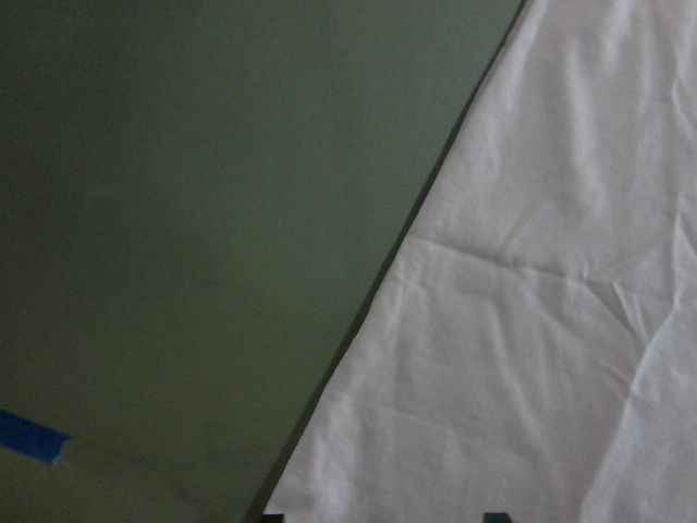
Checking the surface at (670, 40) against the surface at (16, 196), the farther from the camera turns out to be the surface at (670, 40).
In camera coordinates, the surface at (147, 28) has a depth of 6.4 in.
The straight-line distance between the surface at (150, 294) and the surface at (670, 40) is 8.5 in.
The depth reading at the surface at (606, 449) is 7.4 in.
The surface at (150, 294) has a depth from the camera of 6.3 in.
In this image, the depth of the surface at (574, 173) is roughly 7.4 in.
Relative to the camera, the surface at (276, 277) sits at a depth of 6.6 in.
